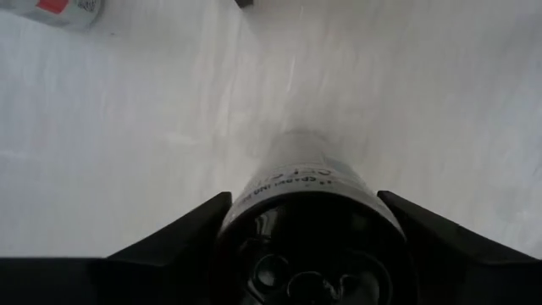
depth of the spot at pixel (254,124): 218 mm.
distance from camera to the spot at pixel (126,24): 214 mm.
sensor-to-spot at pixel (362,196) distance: 71 mm.
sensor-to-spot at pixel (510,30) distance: 190 mm.
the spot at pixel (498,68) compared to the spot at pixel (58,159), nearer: The spot at pixel (498,68).
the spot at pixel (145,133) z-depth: 228 mm.
